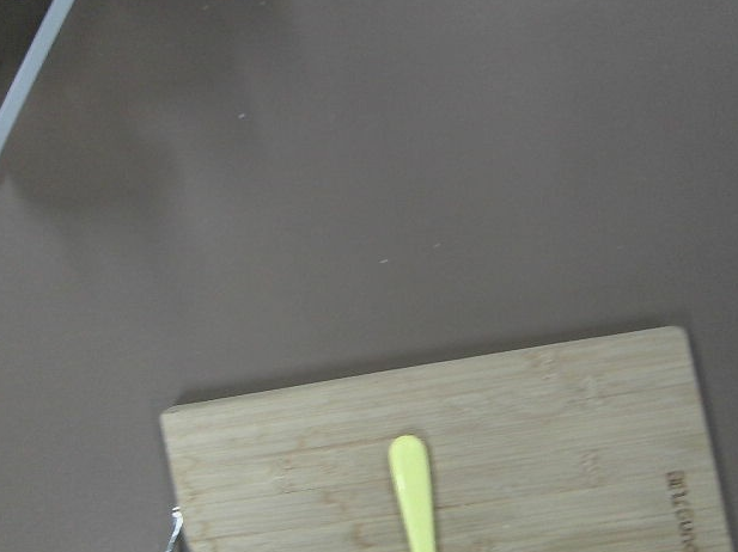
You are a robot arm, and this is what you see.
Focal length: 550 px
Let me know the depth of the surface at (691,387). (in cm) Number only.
33.2

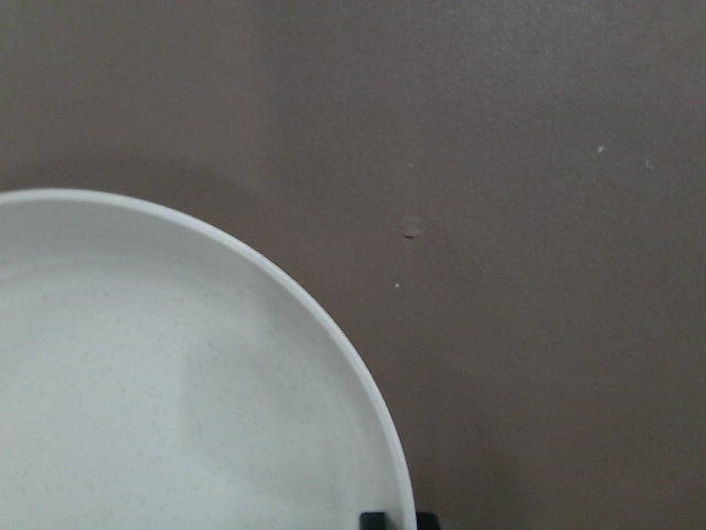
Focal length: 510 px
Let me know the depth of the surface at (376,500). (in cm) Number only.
15.2

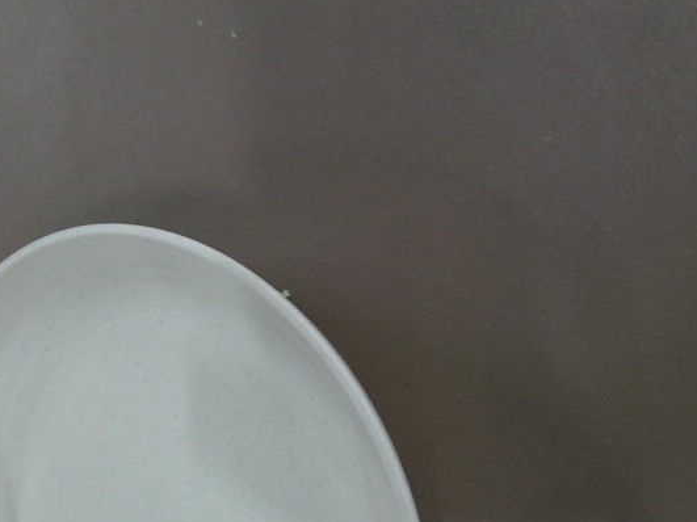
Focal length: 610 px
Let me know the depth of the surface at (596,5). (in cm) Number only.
16.7

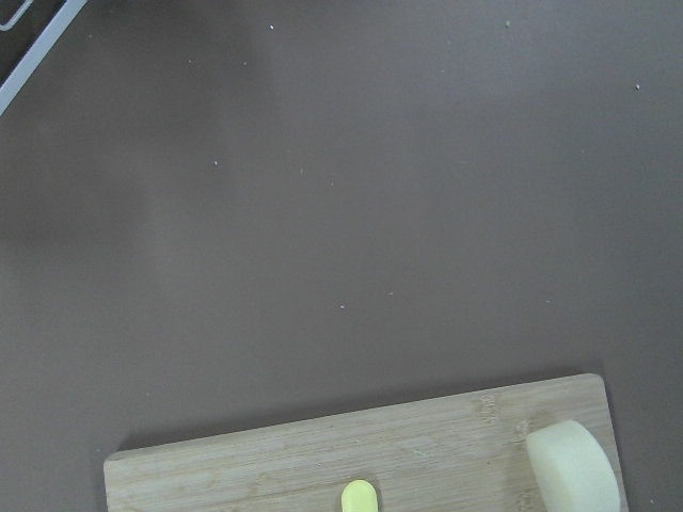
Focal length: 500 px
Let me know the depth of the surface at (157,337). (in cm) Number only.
33.4

